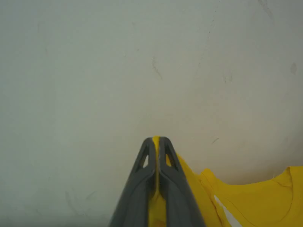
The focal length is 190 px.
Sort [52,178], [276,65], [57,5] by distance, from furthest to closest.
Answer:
[52,178] → [276,65] → [57,5]

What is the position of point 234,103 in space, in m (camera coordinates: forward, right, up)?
(0.271, 0.122, 0.015)

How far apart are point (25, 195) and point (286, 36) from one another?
1.560 ft

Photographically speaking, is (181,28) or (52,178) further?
(52,178)

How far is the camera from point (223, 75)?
0.251 m

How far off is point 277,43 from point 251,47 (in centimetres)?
4.0

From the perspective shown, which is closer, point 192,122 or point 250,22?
point 250,22

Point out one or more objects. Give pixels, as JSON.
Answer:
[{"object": "shirt", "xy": [301, 212]}]

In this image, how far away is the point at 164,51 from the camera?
23.2 centimetres

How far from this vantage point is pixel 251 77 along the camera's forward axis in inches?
10.05

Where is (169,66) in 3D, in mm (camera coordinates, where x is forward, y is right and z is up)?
(240, 22, 61)

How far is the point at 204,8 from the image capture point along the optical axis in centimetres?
21.5

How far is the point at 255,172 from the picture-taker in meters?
0.343

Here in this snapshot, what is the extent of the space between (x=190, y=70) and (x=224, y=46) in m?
0.052

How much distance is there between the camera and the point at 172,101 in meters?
0.263

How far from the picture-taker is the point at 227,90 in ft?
0.858

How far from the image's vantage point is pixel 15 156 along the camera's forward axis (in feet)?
0.946

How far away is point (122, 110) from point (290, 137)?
0.290 meters
